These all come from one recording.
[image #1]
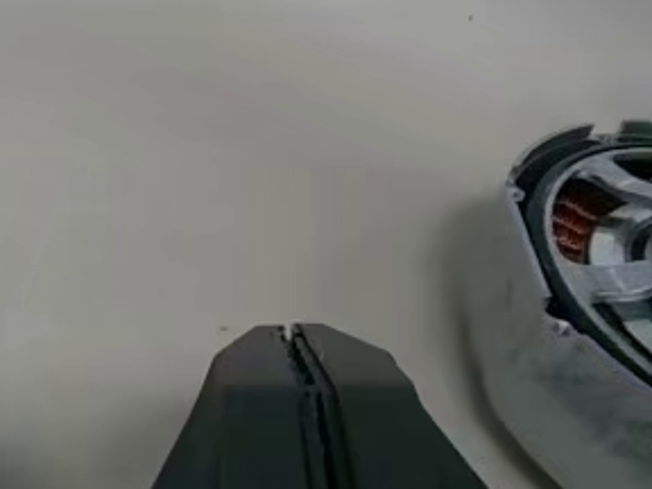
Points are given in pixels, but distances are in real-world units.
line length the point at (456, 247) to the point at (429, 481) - 12 centimetres
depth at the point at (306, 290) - 16 centimetres
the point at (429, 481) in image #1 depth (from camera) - 7 centimetres
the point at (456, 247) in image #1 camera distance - 18 centimetres
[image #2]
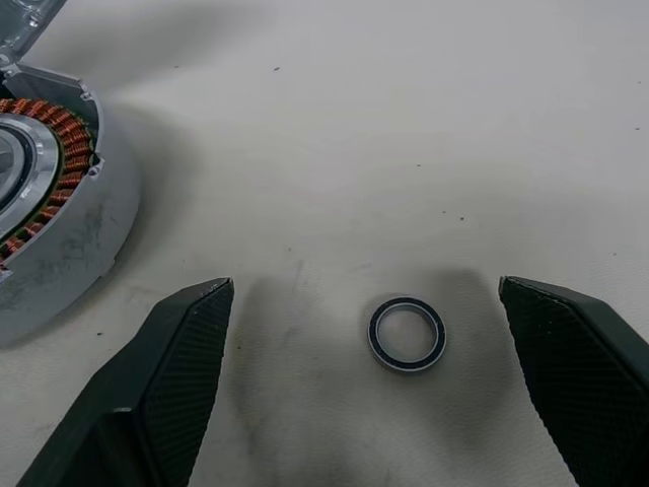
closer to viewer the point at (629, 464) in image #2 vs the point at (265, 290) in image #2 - the point at (629, 464) in image #2
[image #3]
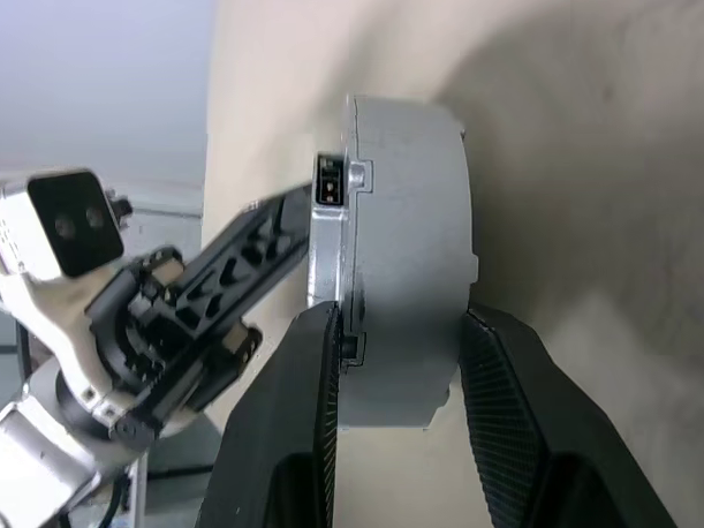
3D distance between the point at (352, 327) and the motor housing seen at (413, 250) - 2 centimetres
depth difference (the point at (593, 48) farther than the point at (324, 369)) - 3 centimetres
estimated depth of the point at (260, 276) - 16 centimetres
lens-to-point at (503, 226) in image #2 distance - 12 centimetres
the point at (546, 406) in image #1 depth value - 14 centimetres
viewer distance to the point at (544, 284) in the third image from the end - 14 centimetres
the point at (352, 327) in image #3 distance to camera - 9 centimetres
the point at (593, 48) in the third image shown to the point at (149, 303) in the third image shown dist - 15 centimetres
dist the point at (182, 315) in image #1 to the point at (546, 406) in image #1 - 6 centimetres
